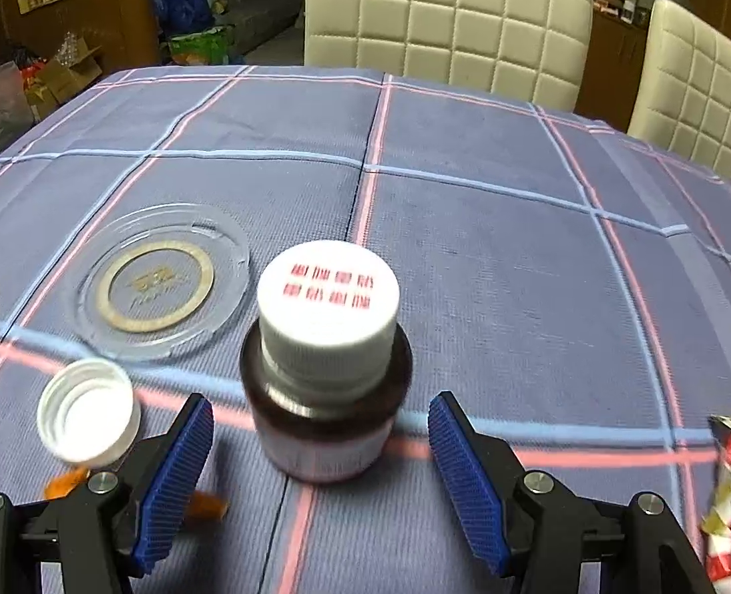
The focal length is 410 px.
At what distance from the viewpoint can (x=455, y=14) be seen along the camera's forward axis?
1.458ft

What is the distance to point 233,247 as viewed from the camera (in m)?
0.188

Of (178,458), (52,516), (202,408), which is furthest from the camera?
(202,408)

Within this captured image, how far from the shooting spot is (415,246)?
200mm

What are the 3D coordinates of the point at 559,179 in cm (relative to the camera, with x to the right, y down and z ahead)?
(14.4, -8.5, 27.0)

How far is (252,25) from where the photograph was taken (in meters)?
2.753

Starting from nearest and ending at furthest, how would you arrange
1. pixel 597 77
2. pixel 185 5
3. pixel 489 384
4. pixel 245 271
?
pixel 489 384
pixel 245 271
pixel 597 77
pixel 185 5

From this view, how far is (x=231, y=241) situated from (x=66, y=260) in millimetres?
92

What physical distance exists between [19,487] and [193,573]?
75 millimetres

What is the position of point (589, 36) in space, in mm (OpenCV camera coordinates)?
(324, -360, 428)

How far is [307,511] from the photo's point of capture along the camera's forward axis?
0.114 metres

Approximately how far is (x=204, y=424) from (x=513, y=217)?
0.197 meters

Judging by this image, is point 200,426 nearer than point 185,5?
Yes

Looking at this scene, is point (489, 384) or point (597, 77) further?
point (597, 77)

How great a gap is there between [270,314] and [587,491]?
0.130m

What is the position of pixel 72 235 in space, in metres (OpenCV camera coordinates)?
(-0.162, -0.035, 0.186)

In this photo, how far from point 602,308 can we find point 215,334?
184 millimetres

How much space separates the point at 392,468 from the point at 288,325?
7.4cm

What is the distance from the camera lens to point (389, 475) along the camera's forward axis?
12.5cm

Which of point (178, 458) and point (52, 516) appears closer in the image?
point (52, 516)

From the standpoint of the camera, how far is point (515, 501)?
0.074 m

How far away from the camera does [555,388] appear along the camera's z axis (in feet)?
0.501

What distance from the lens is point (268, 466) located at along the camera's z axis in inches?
4.79
